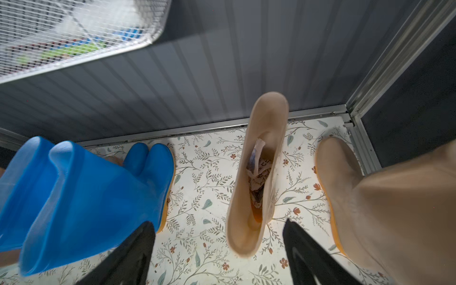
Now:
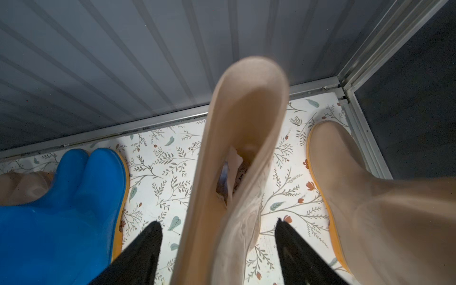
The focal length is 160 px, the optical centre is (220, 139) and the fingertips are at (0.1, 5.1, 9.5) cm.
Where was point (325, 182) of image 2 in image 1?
[328, 184]
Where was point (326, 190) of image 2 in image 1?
[329, 190]
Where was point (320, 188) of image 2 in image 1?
[324, 189]
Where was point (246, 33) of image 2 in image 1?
[272, 67]
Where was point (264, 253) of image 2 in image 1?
[276, 234]
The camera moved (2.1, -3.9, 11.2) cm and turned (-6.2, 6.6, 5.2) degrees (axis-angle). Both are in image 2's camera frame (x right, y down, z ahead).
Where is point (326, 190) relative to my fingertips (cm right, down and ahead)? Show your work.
Match in image 1: (329, 190)
Lens distortion: small
Without the rotation = (329, 190) rotated by (6.2, -6.6, -5.2) degrees = (305, 160)
Parallax in y = 160 − 190 = -30 px
Pixels from centre = 160 − 139 = 21 px
Depth = (focal length × move down − pixels from centre × move ahead) ÷ parallax = (160 × (-3.9) − 21 × 11.2) ÷ (-30) = (-624 − 235.2) ÷ (-30) = -859.2 ÷ (-30) = 28.6 cm
Right of the camera ≈ 19.0 cm
Down from the camera ≈ 8.4 cm
From the fingertips = (right, down, depth) − fingertips = (19.0, 8.4, 28.6) − (0.1, 5.1, 9.5) = (18.9, 3.3, 19.1) cm
Between the fingers? no
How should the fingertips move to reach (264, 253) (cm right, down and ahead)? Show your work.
Match in image 1: (276, 234)
Lens distortion: small
Without the rotation = (276, 234) rotated by (6.2, -6.6, -5.2) degrees = (261, 205)
Parallax in y = 205 − 253 = -48 px
Pixels from centre = 205 − 139 = 66 px
Depth = (focal length × move down − pixels from centre × move ahead) ÷ parallax = (160 × (-3.9) − 66 × 11.2) ÷ (-48) = (-624 − 739.2) ÷ (-48) = -1363.2 ÷ (-48) = 28.4 cm
Right of the camera ≈ 7.7 cm
Down from the camera ≈ 18.9 cm
From the fingertips = (right, down, depth) − fingertips = (7.7, 18.9, 28.4) − (0.1, 5.1, 9.5) = (7.6, 13.8, 18.9) cm
Between the fingers? no
